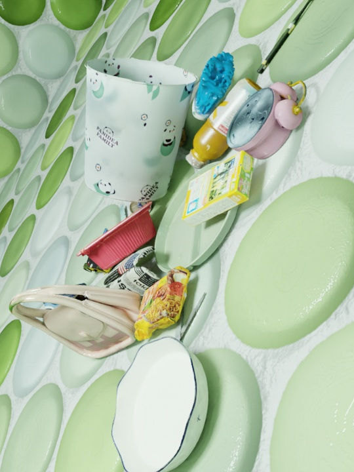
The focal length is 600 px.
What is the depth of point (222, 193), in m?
1.01
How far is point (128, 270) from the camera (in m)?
1.13
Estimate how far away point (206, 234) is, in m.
1.09
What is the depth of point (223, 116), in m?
1.10
